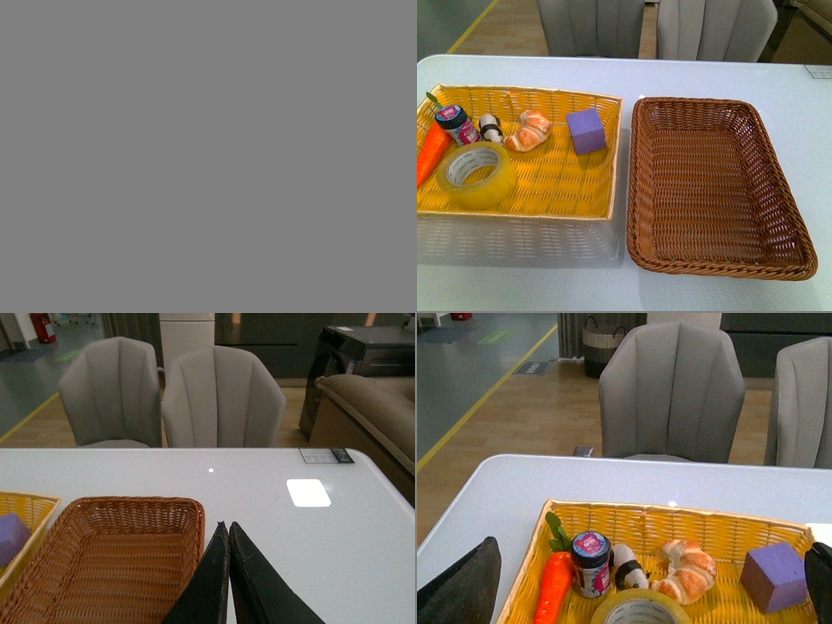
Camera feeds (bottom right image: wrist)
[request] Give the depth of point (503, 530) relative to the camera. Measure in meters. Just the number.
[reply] 0.627
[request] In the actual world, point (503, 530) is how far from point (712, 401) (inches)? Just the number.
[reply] 27.7
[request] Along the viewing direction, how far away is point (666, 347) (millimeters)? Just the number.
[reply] 1083
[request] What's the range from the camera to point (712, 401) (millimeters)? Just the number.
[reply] 1081
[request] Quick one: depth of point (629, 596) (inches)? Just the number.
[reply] 17.1
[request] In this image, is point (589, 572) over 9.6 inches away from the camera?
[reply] Yep
